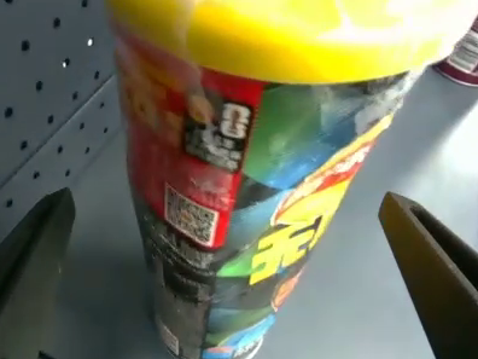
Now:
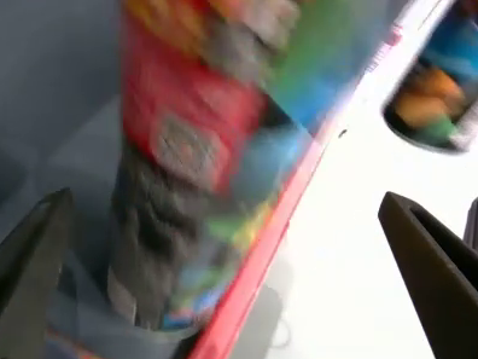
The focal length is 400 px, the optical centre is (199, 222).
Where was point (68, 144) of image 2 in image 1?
hidden
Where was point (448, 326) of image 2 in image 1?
on the gripper
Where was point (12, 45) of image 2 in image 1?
hidden
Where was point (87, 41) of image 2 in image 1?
hidden
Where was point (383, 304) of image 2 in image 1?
out of view
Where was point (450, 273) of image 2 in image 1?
on the gripper
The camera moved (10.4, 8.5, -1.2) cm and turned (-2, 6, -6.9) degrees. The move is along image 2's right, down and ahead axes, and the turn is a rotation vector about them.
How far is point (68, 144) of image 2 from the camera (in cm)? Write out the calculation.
Match in image 1: hidden, so can't triangulate
Depth ~ 27.9 cm
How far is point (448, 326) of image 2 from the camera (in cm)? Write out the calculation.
Match in image 1: it moves with the camera, so can't triangulate
Depth ~ 9.2 cm
